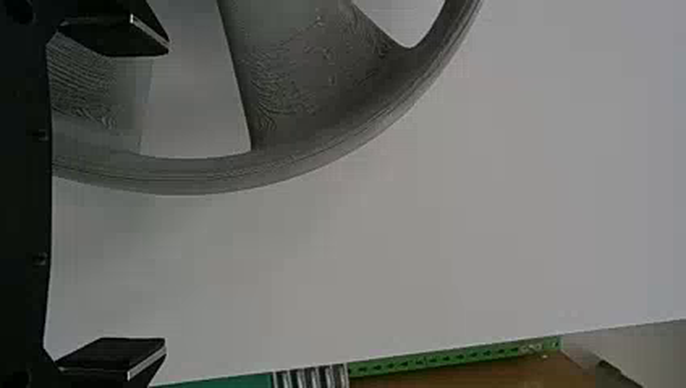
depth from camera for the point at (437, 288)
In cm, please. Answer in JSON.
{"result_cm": 26.3}

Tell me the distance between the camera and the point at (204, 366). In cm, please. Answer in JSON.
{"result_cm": 25.9}

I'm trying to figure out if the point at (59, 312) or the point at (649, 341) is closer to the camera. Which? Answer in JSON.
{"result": "point at (59, 312)"}

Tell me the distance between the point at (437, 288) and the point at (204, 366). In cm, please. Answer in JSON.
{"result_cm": 18.4}

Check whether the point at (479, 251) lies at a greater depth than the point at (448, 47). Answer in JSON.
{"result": true}

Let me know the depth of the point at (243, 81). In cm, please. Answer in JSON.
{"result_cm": 15.7}

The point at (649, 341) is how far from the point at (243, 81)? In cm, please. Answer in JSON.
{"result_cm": 164.9}

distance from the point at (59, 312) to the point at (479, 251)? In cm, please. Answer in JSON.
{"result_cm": 31.0}

